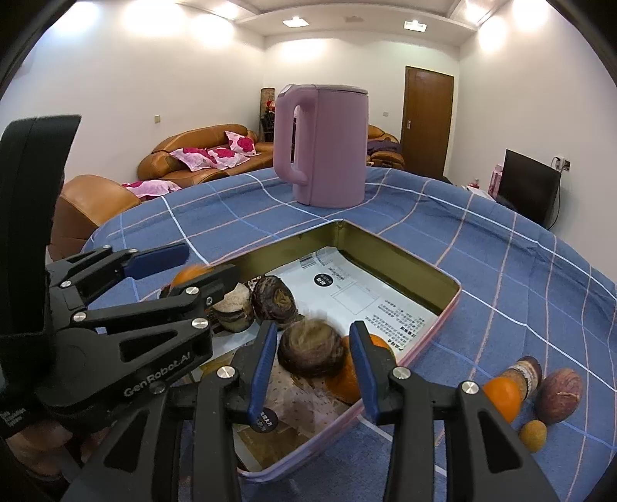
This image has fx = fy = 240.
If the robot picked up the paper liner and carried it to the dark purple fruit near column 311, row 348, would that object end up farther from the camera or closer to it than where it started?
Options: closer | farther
closer

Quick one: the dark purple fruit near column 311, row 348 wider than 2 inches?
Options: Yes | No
No

